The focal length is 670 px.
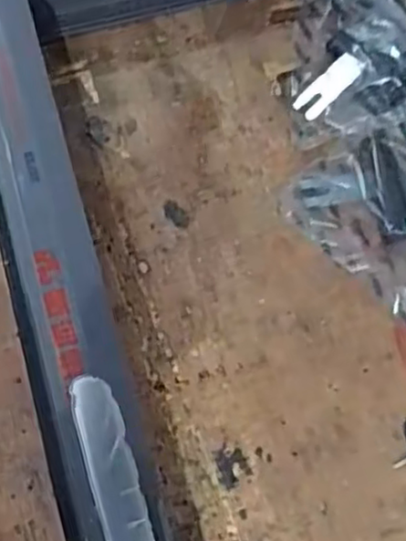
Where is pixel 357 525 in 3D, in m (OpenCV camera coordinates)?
(0.108, 0.179, 0.463)

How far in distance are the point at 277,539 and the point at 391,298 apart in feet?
0.649

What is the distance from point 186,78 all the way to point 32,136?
0.539ft

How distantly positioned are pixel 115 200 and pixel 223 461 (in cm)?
22.2

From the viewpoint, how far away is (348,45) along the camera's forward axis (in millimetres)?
553

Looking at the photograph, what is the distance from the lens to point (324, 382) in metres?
0.498

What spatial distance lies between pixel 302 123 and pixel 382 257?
12.8 centimetres

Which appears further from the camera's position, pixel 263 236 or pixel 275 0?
pixel 275 0

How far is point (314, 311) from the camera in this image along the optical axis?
51.7 cm

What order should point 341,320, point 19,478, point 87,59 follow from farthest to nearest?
1. point 87,59
2. point 341,320
3. point 19,478

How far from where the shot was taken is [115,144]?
1.834ft

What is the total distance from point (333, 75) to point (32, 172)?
258 millimetres

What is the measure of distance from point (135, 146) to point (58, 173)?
0.376ft

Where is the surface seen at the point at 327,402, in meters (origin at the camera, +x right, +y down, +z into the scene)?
(0.091, 0.098, 0.492)

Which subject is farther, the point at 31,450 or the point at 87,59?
the point at 87,59

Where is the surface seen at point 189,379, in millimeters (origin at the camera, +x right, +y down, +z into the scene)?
(-10, 81, 493)

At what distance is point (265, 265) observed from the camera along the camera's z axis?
0.529m

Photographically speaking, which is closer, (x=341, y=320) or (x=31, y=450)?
(x=31, y=450)

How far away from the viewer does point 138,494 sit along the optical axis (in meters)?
0.341

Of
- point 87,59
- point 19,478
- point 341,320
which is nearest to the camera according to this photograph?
point 19,478

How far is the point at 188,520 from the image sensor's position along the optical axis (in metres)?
0.456

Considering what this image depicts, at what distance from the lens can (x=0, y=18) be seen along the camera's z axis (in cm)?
49.9

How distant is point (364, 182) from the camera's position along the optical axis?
21.39 inches
